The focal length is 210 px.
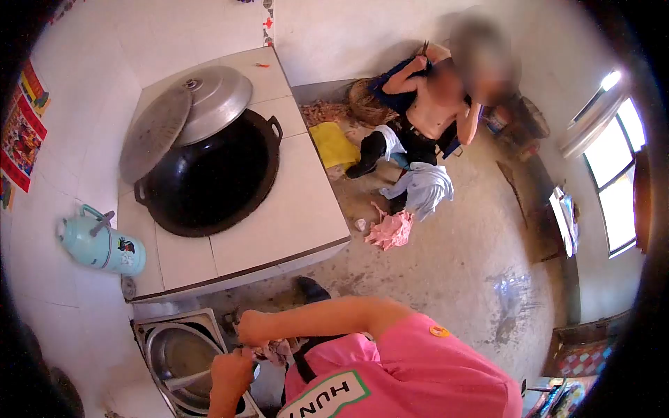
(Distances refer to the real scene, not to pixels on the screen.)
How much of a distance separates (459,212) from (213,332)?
1.725 m

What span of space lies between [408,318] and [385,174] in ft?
4.226

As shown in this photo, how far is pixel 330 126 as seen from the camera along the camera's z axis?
59.37 inches

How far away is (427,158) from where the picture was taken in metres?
1.238

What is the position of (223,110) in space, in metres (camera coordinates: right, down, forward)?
(-0.383, -0.341, 0.706)

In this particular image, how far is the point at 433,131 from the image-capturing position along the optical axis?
1.103 m

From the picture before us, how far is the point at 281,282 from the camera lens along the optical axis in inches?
45.06

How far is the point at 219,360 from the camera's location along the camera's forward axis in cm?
29.0

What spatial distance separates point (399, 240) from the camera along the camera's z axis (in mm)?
1332

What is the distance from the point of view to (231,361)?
0.293 meters

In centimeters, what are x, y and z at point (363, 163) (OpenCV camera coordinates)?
(24.6, -21.8, 127.7)

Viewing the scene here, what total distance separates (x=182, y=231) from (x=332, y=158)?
1.043 metres

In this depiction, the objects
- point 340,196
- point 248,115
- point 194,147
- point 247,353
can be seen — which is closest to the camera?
point 247,353

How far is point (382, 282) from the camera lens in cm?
119.2

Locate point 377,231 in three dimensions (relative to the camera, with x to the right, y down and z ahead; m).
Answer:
(0.346, 0.204, 1.340)

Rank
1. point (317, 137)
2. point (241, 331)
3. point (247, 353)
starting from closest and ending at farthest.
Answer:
point (247, 353) → point (241, 331) → point (317, 137)

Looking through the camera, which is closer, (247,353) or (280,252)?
(247,353)

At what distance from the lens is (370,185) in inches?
57.99

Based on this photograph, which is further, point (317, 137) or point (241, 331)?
point (317, 137)

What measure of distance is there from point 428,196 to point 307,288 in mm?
867

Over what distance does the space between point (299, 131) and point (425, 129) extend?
0.773m

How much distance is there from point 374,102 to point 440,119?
0.625 m

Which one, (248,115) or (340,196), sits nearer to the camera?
(248,115)
